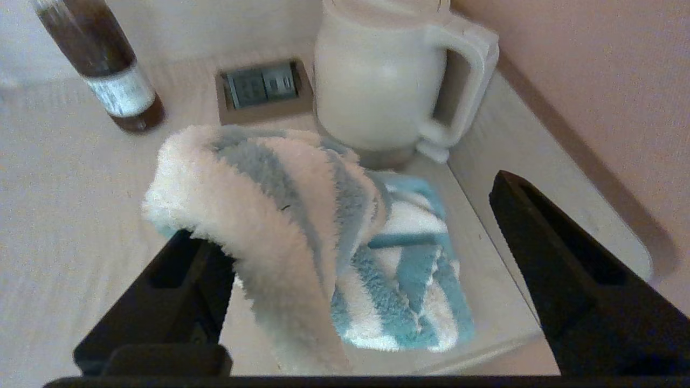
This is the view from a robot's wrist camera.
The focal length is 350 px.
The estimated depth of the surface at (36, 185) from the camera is 42.9 cm.
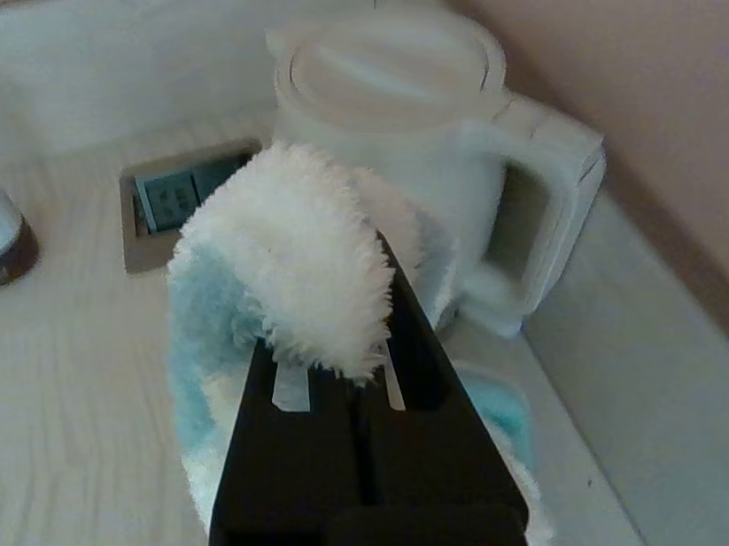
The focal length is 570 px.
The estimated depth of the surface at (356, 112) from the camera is 27.0 cm.
